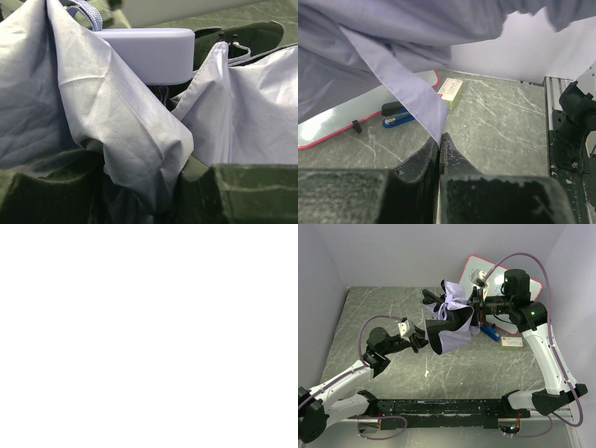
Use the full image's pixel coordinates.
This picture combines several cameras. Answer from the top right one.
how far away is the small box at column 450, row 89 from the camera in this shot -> Close to 61.0 cm.
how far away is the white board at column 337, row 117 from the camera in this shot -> Close to 50.4 cm.
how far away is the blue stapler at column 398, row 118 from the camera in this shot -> Close to 54.6 cm.
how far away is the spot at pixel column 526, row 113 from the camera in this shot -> Close to 57.6 cm.
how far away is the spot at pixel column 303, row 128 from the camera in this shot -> Close to 47.2 cm.
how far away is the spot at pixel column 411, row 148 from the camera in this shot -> Close to 48.8 cm.
